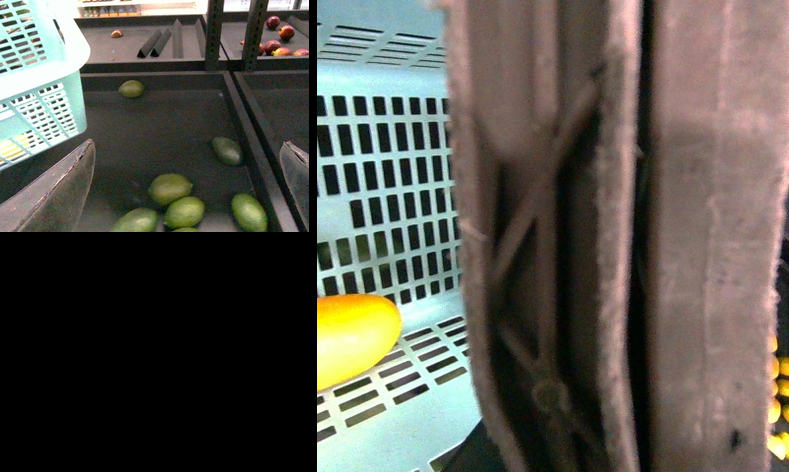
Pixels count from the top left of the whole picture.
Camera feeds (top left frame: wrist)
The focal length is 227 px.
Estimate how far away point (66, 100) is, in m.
0.31
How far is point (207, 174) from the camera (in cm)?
56.8
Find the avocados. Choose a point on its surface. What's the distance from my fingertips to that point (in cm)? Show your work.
Where the fingertips would meet: pixel (187, 149), depth ≈ 10.0 cm
Avocados: pixel (170, 188), depth ≈ 49.4 cm
Forward = object depth - fingertip depth = 49.4 - 10.0 = 39.4 cm
Right of the fingertips ≈ -0.6 cm
Down from the fingertips ≈ 17.5 cm
Distance = sqrt(forward^2 + right^2 + down^2) = sqrt(39.4^2 + (-0.6)^2 + 17.5^2) = 43.1 cm
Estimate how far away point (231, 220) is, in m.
0.47
